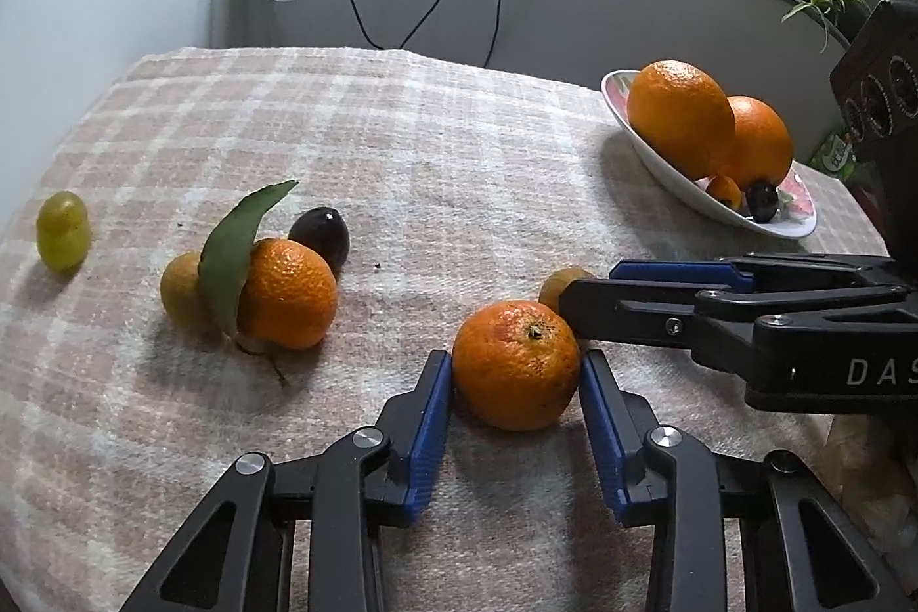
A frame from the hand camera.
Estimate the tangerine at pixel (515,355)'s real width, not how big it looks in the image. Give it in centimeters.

3.6 centimeters

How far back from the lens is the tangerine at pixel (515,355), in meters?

0.104 meters

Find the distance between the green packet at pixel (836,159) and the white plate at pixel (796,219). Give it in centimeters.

77.6 centimeters

